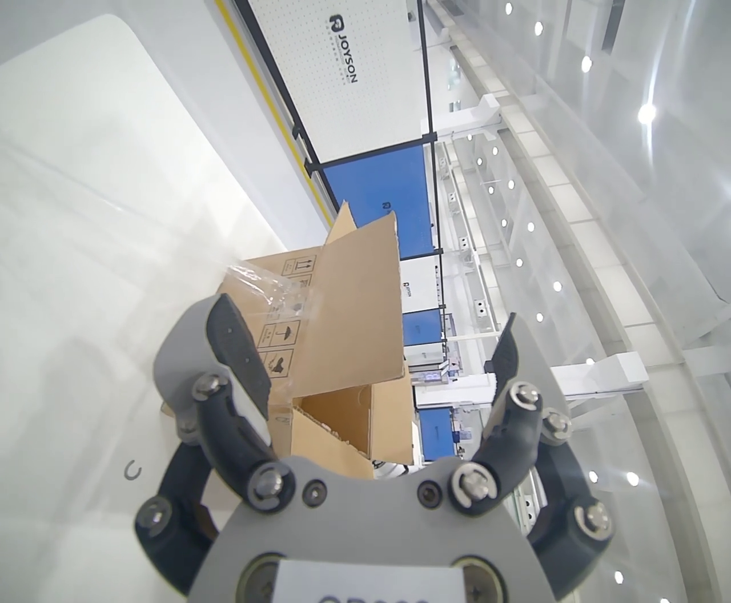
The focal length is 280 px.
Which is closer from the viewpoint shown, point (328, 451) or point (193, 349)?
point (193, 349)

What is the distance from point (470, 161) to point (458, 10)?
430.6 centimetres

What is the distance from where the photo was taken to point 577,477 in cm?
6.9

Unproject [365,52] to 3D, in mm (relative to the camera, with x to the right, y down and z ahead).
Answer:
(-50, -1686, 1761)

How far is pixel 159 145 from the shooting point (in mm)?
327

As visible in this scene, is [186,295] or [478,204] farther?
[478,204]

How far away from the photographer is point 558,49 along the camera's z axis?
4.681 m

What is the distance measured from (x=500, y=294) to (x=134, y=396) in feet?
24.396

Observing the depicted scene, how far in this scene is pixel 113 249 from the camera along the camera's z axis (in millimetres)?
266

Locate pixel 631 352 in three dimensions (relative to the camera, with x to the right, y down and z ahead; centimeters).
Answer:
(405.4, 80.0, 403.9)

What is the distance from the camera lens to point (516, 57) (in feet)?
18.877

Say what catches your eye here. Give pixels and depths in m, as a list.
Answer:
- box (348, 321): 0.268 m

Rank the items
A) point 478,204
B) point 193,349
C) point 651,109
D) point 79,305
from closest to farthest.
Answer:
point 193,349 < point 79,305 < point 651,109 < point 478,204

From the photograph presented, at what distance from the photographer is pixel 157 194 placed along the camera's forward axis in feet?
1.052

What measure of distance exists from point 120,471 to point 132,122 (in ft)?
1.231

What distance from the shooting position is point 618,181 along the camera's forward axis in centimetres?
424.5

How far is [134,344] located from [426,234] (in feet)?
10.149

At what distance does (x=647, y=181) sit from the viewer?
3763mm
